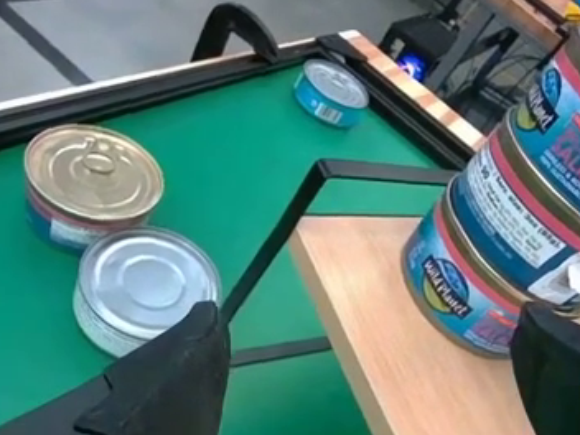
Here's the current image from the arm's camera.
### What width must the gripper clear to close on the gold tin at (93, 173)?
8.5 centimeters

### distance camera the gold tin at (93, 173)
35.6 centimeters

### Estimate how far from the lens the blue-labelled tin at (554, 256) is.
20.5 centimeters

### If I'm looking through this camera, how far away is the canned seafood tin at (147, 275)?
33.4 centimeters

